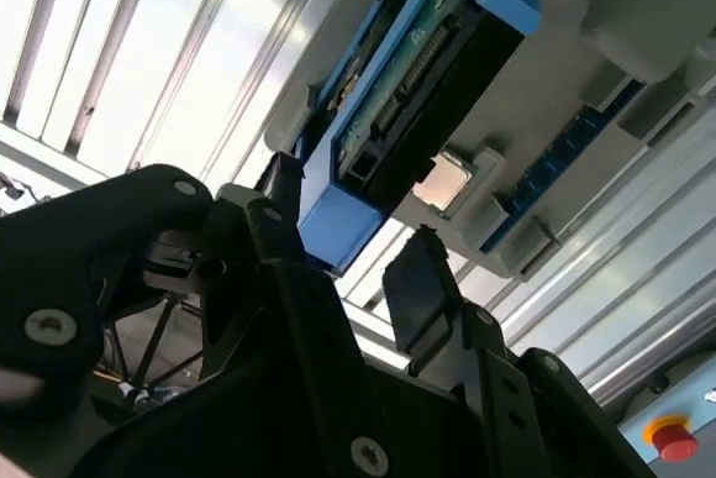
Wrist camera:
1. width of the red button in millimetres?
28 mm
